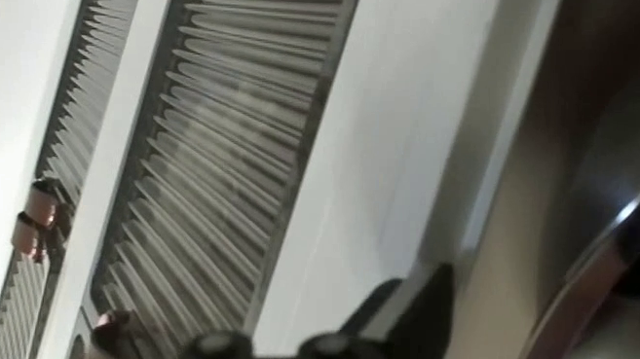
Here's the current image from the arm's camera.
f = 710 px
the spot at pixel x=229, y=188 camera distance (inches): 12
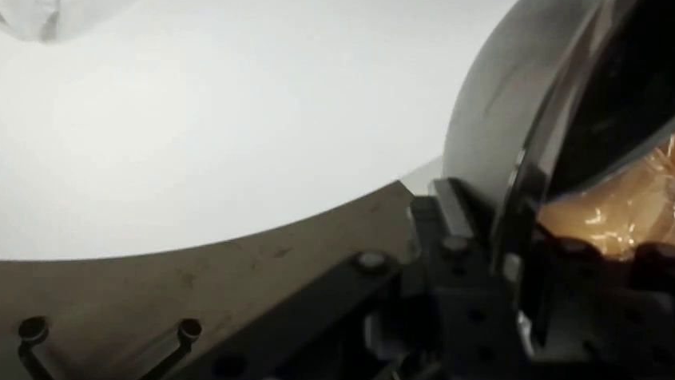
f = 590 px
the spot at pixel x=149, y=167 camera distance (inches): 17
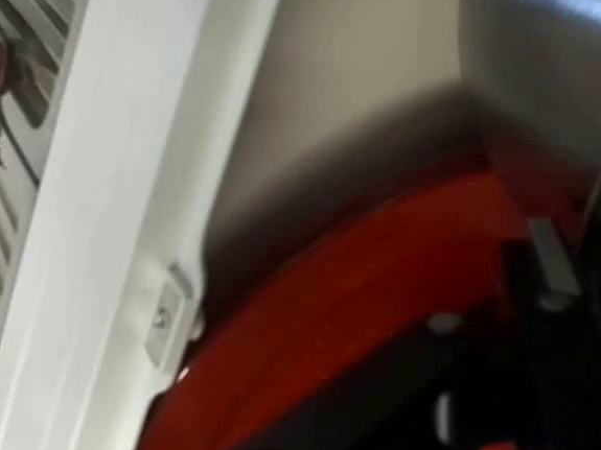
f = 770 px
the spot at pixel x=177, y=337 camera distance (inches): 7
